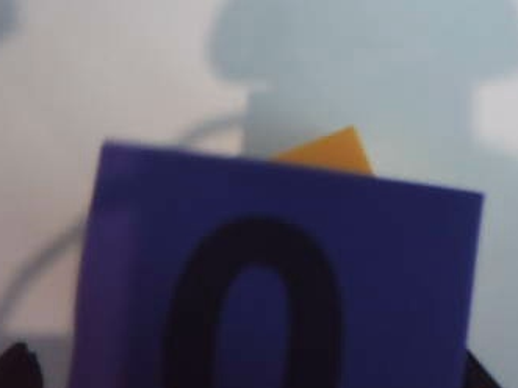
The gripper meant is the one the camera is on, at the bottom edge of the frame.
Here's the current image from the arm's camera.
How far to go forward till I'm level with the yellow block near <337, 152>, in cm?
5.3 centimeters
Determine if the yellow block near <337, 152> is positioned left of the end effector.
no
